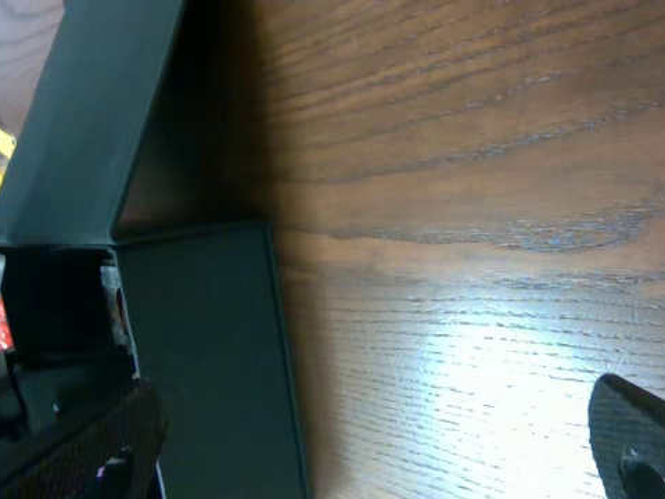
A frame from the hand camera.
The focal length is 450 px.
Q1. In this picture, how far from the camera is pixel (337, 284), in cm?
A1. Along the camera's viewing axis, pixel (337, 284) is 21.9 cm out.

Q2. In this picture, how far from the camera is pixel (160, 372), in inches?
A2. The depth of pixel (160, 372) is 7.9 in.

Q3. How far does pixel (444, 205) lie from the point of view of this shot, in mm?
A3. The estimated depth of pixel (444, 205) from the camera is 172 mm.

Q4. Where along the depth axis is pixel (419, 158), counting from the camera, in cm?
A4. The estimated depth of pixel (419, 158) from the camera is 17.6 cm.

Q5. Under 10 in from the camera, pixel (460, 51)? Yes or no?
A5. Yes.

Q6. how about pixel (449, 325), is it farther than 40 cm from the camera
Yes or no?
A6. No.

